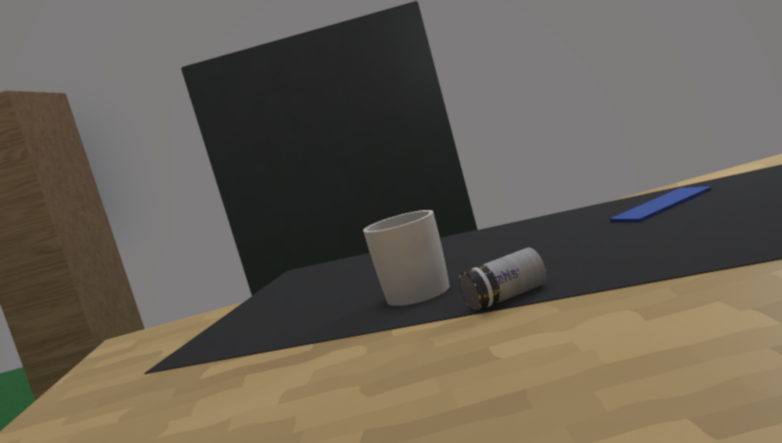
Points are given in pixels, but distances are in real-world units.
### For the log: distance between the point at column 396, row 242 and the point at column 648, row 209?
0.220 m

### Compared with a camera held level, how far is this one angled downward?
8 deg

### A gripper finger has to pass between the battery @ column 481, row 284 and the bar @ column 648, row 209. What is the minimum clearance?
0.135 m

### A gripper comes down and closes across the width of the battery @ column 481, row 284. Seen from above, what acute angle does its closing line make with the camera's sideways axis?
70 deg

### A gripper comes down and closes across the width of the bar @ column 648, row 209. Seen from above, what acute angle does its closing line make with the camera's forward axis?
31 deg

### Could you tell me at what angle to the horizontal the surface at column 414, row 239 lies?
89 deg

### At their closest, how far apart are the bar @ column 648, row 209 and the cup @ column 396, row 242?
0.150 m

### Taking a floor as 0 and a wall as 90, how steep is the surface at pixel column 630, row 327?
0 deg

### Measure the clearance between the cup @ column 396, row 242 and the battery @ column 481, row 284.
0.049 m

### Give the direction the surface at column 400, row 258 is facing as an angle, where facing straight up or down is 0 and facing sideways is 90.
88 deg

